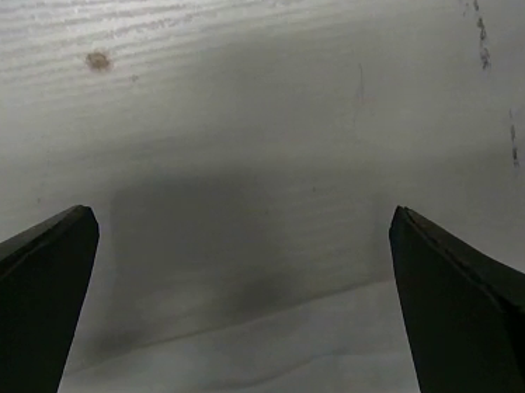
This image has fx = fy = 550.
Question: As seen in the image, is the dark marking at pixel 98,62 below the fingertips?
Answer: No

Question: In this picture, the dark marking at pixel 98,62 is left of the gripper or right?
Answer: Left

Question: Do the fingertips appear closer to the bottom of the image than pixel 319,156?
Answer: Yes

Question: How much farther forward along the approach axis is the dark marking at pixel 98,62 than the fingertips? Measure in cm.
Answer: 3.7 centimeters

